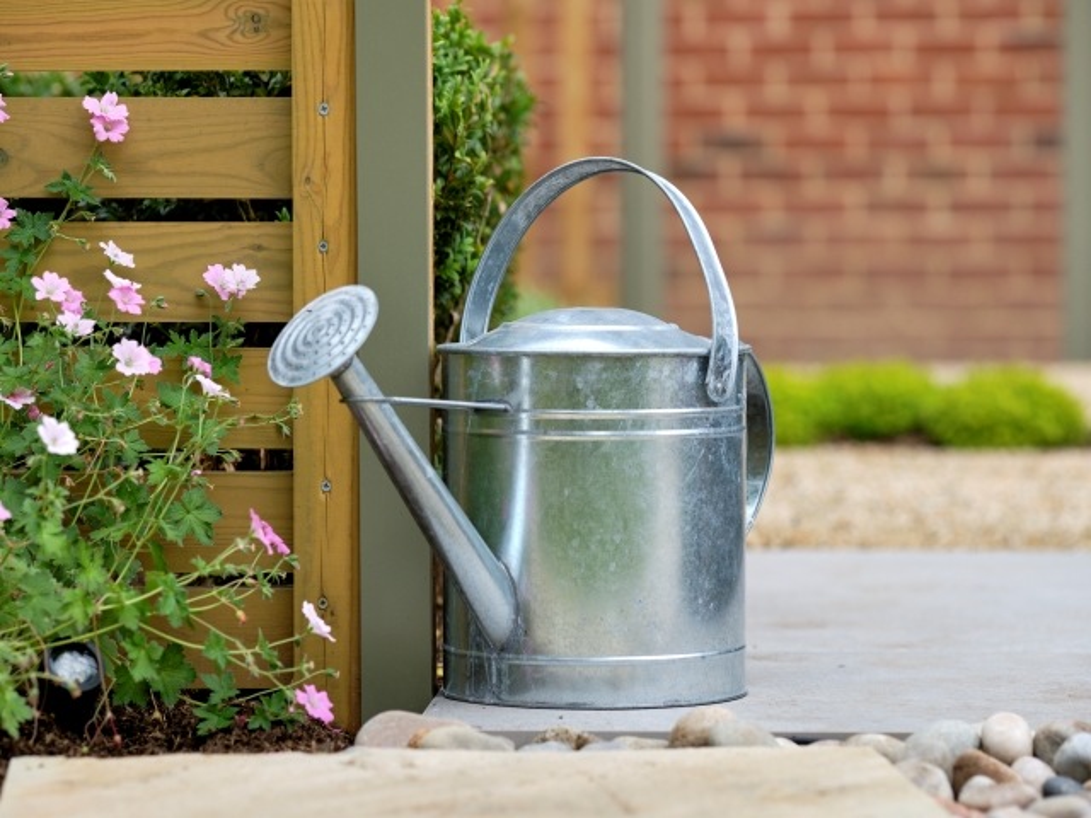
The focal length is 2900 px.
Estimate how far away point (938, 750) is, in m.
3.83
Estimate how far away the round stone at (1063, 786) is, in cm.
365.9
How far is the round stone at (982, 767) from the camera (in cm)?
370.7
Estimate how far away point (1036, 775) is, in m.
3.76
